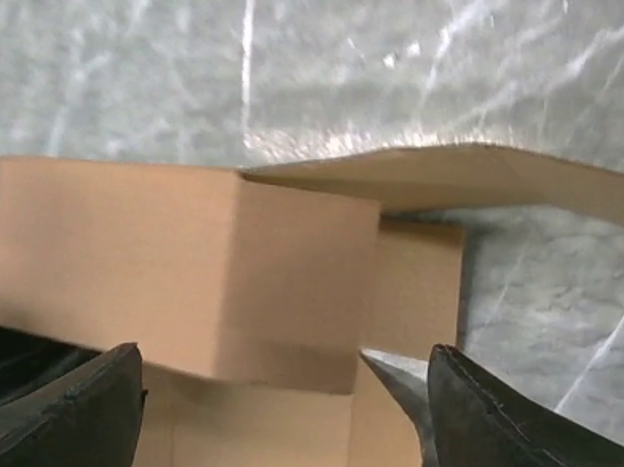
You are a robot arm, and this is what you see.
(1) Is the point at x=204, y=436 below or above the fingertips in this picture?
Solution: below
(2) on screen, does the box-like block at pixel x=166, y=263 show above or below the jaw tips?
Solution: above
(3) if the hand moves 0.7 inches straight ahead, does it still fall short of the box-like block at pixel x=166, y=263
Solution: yes
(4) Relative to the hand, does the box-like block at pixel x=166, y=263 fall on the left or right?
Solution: left
